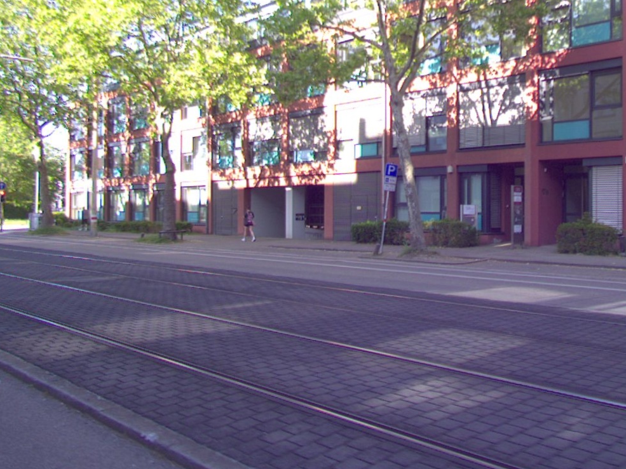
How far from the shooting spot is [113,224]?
150 feet

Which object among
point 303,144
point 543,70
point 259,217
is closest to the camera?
point 543,70

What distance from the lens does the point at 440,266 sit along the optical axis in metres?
17.8

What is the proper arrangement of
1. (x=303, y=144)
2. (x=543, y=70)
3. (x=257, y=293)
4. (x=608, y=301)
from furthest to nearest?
(x=303, y=144) > (x=543, y=70) > (x=257, y=293) > (x=608, y=301)

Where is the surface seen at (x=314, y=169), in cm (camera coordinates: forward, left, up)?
(3161, -17, 312)

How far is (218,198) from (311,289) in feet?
94.1

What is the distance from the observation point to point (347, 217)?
2999 centimetres

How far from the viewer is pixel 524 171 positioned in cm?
2535

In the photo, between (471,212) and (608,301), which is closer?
(608,301)

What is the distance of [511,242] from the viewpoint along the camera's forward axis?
24.1 m

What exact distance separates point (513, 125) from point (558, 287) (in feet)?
40.0

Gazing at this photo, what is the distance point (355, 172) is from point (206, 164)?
1284cm

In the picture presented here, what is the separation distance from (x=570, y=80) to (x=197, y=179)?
2418 centimetres

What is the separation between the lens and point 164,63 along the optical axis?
113ft

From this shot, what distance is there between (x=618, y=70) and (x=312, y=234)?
62.1 feet

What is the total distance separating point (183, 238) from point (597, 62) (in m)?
23.4

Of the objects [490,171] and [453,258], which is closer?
[453,258]

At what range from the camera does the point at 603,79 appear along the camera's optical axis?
75.6ft

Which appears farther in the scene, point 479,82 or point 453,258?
point 479,82

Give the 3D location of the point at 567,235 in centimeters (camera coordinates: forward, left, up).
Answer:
(1919, -805, -5)

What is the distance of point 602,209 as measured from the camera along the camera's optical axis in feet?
65.7

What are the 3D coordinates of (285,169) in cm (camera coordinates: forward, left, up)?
(3359, 136, 329)

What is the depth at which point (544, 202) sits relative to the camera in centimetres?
2205
